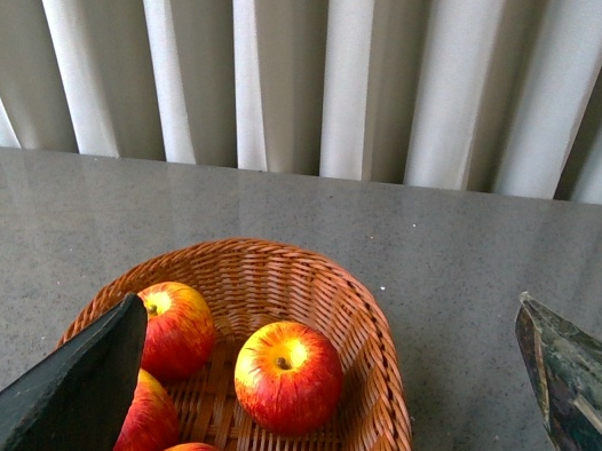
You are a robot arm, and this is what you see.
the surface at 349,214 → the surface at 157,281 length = 29 centimetres
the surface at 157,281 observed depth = 39 centimetres
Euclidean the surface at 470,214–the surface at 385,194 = 12 centimetres
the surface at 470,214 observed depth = 62 centimetres
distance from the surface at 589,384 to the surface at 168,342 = 28 centimetres
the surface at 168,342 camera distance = 31 centimetres
